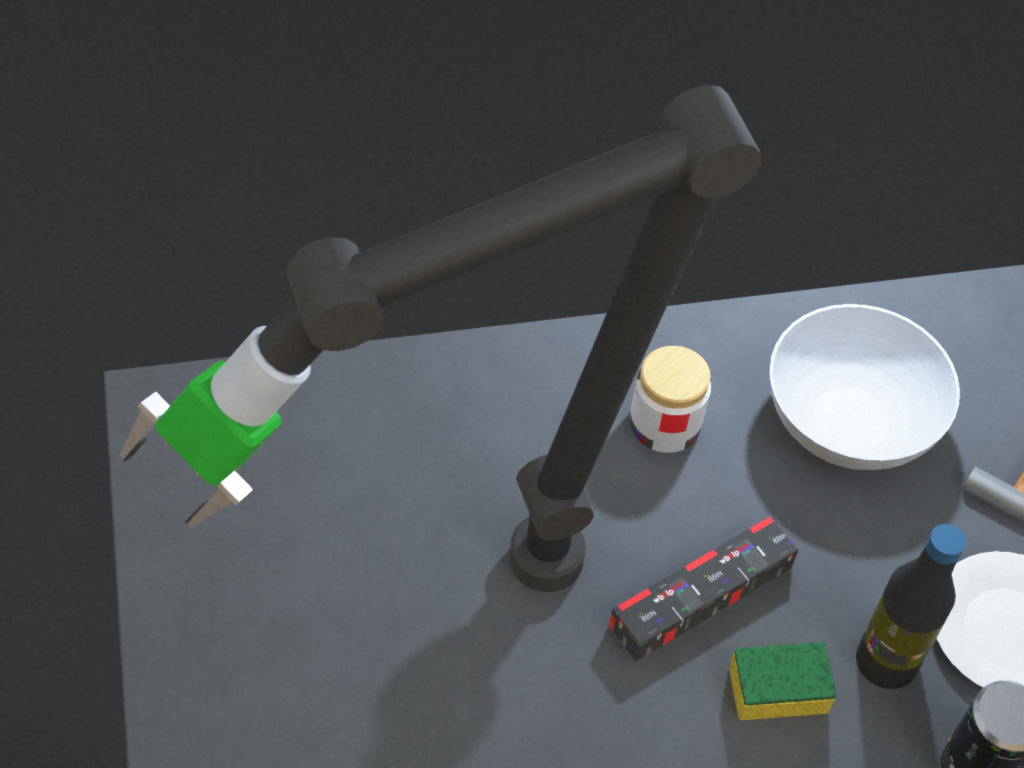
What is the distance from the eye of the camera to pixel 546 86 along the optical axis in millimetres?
3303

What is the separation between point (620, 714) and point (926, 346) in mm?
510

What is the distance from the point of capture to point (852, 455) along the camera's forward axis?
1.715 m

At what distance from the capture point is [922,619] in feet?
5.051

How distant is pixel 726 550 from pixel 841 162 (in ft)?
5.539

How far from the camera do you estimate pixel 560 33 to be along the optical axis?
338.6 centimetres

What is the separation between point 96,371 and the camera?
288.3 cm

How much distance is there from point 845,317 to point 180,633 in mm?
748

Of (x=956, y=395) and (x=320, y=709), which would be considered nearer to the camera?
(x=320, y=709)

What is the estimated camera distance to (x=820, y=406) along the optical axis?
6.008 ft

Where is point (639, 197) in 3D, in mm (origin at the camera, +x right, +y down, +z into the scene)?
(91, -133, 1252)

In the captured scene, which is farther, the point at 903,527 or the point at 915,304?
the point at 915,304

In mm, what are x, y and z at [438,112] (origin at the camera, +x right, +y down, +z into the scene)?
(-136, -503, 3252)

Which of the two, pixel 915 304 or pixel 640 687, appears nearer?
pixel 640 687

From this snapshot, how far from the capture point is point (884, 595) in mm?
1572

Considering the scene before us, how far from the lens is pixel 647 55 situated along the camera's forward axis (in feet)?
11.035

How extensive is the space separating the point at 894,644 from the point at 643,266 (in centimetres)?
47.3
